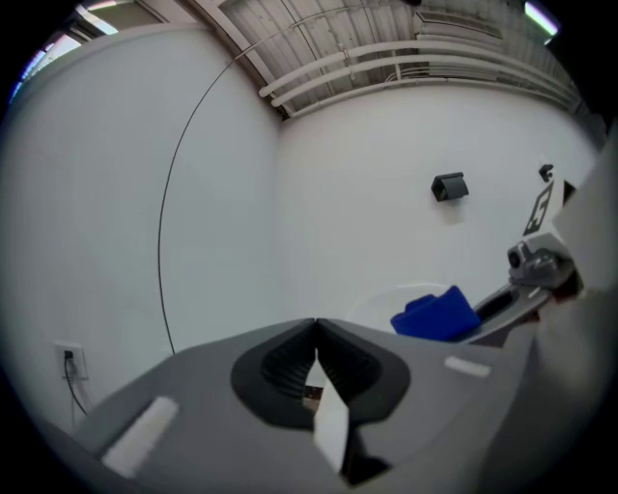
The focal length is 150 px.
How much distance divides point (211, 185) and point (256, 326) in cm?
74.2

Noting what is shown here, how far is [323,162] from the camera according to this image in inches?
40.53

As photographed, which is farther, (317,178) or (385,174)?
(317,178)

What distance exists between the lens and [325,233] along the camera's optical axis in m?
0.892

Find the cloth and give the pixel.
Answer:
(437, 315)

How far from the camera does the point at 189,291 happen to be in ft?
1.416

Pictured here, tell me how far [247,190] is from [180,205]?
442mm

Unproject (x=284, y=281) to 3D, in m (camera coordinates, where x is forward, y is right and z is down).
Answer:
(0.926, -0.169, 0.229)

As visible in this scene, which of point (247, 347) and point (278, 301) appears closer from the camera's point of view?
point (247, 347)

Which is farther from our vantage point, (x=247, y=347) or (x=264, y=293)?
(x=264, y=293)

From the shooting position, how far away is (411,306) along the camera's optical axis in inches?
5.03

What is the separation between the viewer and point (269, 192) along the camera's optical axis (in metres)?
1.050

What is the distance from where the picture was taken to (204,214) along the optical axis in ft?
1.782

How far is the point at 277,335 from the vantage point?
7.7cm

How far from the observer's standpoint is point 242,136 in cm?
82.8

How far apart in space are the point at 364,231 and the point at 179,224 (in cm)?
88.5

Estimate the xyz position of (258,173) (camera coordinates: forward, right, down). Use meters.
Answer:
(0.948, -0.372, -0.524)

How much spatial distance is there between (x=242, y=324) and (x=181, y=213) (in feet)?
1.823
